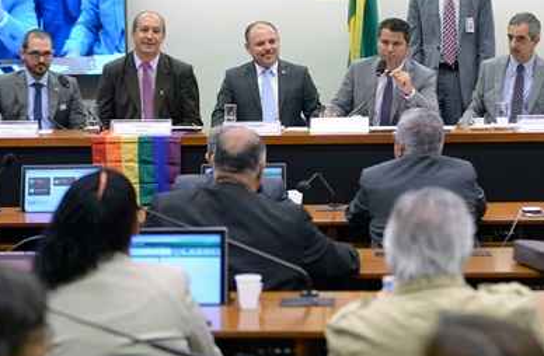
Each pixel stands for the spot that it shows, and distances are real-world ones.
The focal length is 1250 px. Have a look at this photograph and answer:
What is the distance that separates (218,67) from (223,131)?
5.19 meters

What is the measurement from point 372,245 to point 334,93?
4.20 m

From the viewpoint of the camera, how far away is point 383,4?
9634 millimetres

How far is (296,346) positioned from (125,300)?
0.73 meters

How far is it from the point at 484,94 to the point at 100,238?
17.0 ft

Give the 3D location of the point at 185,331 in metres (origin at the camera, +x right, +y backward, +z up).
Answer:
(-0.22, -3.17, -0.39)

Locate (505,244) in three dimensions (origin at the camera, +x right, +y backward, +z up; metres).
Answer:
(1.09, -5.86, -0.31)

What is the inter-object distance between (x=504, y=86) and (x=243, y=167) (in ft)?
12.7

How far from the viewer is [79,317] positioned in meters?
3.09

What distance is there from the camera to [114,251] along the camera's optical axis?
3.25 metres

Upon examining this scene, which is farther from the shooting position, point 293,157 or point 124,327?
point 293,157

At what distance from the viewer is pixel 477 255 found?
4.90 meters

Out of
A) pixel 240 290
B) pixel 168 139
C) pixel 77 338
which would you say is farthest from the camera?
pixel 168 139

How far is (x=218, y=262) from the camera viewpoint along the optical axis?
403cm

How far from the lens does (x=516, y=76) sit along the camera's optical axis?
7924 millimetres

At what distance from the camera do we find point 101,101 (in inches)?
314

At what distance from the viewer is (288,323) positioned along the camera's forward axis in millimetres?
3686

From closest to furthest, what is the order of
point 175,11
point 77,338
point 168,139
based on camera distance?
1. point 77,338
2. point 168,139
3. point 175,11

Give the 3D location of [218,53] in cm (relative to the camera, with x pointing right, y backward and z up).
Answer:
(-42, -974, 97)

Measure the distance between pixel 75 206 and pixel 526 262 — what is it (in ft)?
6.63

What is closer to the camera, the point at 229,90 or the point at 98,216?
the point at 98,216

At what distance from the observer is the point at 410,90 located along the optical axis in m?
7.48

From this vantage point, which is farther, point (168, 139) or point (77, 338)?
point (168, 139)
